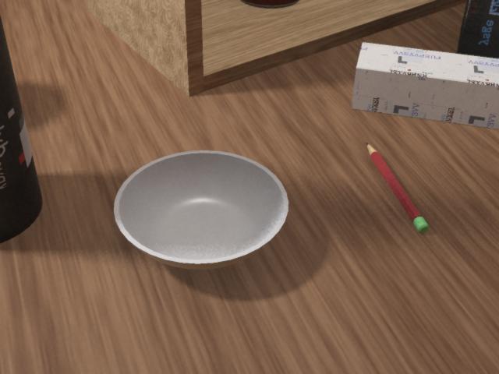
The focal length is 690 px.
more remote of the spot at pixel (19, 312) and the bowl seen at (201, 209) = bowl seen at (201, 209)
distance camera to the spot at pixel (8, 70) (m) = 0.393
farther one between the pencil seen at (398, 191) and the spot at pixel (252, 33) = spot at pixel (252, 33)
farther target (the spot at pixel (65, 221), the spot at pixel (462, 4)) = spot at pixel (462, 4)
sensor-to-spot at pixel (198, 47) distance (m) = 0.553
